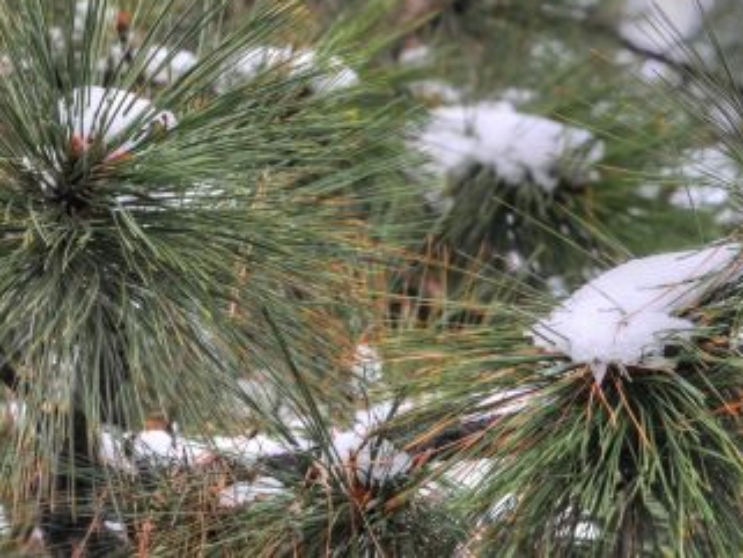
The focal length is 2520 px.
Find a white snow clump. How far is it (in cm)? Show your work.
Pixel: (633, 309)
Edge pixels: (545, 348), (734, 255)
Span in pixels = sqrt((734 - 545)^2 + (348 - 255)^2) = 211 px
Physical span ≈ 11.0 cm
Depth = focal length * physical span / span in pixels = 2520 * 11.0 / 211 = 131.4 cm
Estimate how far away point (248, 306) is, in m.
1.398
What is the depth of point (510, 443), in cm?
131.3
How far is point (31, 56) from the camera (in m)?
1.349
